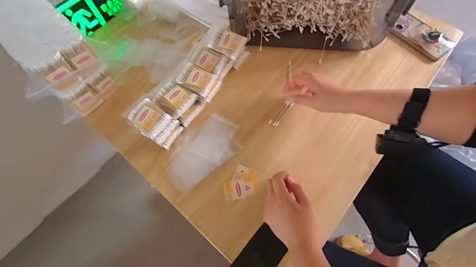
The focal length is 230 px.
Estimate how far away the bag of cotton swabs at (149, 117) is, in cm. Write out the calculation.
Endpoints: (132, 104), (161, 130)
Actual size: about 7.9 cm
Apparent size = sqrt((161 - 132)^2 + (130 - 104)^2) = 39 px
Depth = focal length * actual size / apparent size = 230 * 7.9 / 39 = 46.6 cm
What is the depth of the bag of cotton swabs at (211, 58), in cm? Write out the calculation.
Endpoints: (192, 52), (223, 67)
Actual size: about 7.6 cm
Apparent size = sqrt((223 - 192)^2 + (67 - 52)^2) = 34 px
Depth = focal length * actual size / apparent size = 230 * 7.6 / 34 = 51.4 cm
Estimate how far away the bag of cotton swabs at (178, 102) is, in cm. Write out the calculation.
Endpoints: (163, 85), (188, 108)
Actual size: about 7.1 cm
Apparent size = sqrt((188 - 163)^2 + (108 - 85)^2) = 34 px
Depth = focal length * actual size / apparent size = 230 * 7.1 / 34 = 48.0 cm
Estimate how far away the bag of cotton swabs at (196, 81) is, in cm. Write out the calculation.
Endpoints: (180, 71), (211, 88)
Actual size: about 7.6 cm
Apparent size = sqrt((211 - 180)^2 + (88 - 71)^2) = 35 px
Depth = focal length * actual size / apparent size = 230 * 7.6 / 35 = 49.9 cm
